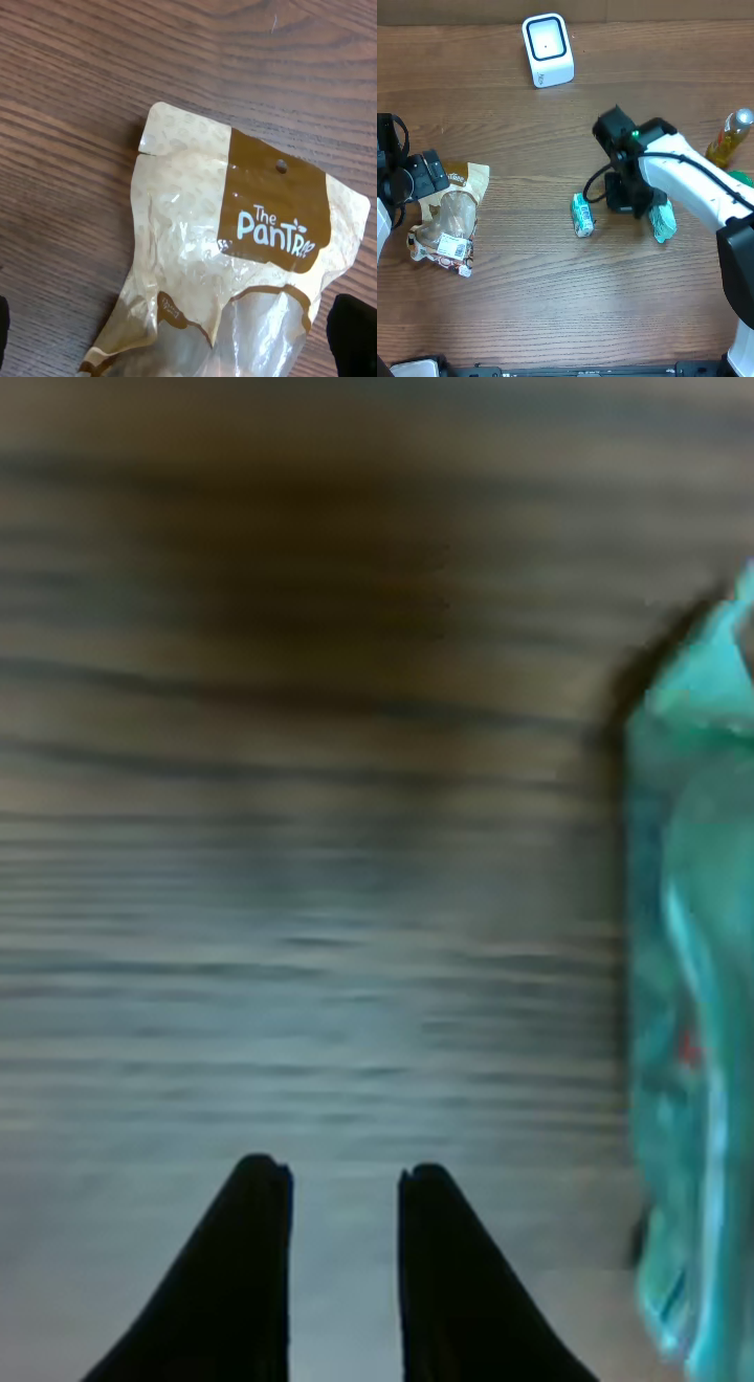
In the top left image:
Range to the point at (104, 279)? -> approx. 20.5cm
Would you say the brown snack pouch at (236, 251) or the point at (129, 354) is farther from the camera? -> the point at (129, 354)
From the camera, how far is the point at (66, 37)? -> approx. 20.5cm
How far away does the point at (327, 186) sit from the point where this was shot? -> approx. 20.1cm
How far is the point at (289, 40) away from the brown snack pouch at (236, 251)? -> approx. 14.5cm
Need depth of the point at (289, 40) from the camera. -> approx. 22.0cm
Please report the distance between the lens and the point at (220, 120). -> approx. 21.4cm
